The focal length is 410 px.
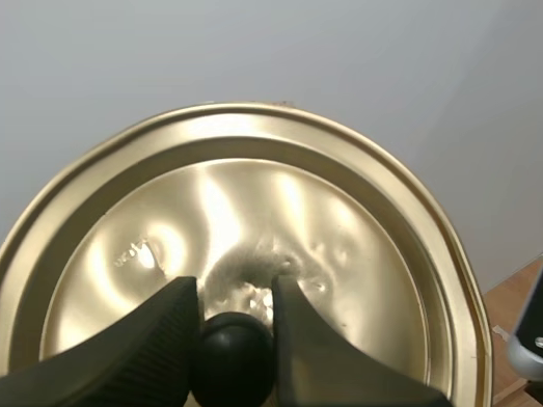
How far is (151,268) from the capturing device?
14.6 centimetres

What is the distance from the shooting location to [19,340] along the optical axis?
136mm

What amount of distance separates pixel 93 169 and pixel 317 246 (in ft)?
0.28

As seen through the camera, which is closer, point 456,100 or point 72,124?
point 72,124

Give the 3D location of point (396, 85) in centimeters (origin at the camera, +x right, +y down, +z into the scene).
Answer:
(14.1, -13.3, 44.9)

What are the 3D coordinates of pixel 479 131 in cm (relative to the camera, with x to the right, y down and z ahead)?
(27.2, -9.5, 51.9)

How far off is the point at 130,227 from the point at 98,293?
25mm

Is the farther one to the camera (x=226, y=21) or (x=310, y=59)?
(x=310, y=59)

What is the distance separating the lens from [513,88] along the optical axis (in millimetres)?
507

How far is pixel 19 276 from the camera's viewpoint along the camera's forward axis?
0.14 metres

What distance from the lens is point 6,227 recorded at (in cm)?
37.2

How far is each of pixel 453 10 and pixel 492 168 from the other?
9.18 inches

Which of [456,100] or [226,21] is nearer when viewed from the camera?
[226,21]

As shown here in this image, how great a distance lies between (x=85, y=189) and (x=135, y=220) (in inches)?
0.80

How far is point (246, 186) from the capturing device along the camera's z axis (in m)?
0.15

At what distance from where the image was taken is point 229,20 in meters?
0.36

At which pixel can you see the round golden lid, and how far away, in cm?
(338, 244), 14.9 cm

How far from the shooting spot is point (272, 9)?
36.6 centimetres
